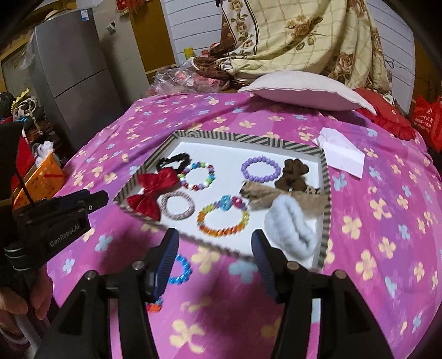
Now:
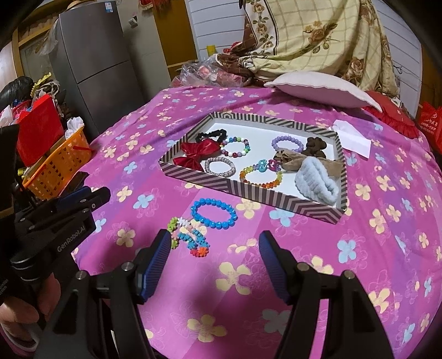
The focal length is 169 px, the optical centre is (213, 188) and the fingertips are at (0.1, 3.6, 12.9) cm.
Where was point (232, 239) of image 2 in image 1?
[186, 296]
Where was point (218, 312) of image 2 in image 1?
out of view
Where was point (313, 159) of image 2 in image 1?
[286, 198]
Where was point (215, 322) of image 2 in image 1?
out of view
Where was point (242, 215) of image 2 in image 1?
[197, 269]
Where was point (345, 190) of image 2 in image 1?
[327, 232]
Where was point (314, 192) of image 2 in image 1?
[285, 243]
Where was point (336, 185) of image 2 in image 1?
[314, 234]
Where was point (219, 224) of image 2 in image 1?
[172, 279]
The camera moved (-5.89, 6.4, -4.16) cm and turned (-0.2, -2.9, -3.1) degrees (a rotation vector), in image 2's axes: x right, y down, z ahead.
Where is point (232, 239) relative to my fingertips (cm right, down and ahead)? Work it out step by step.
In image 1: (186, 296)
Lens distortion: too large to triangulate
Estimated depth: about 22.4 cm
Right of the camera: about 2.7 cm
Down from the camera: about 6.9 cm
From the fingertips = (right, down, depth) - fingertips = (2.7, 6.9, 22.4) - (0.1, 3.6, 12.9) = (2.6, 3.3, 9.5) cm
Between the fingers? no
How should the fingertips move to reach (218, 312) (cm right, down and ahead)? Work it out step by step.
In image 1: out of view, so can't triangulate
Estimated depth: about 16.0 cm
Right of the camera: about 0.7 cm
Down from the camera: about 14.5 cm
From the fingertips = (right, down, depth) - fingertips = (0.7, 14.5, 16.0) - (0.1, 3.6, 12.9) = (0.6, 10.9, 3.1) cm
Between the fingers? no
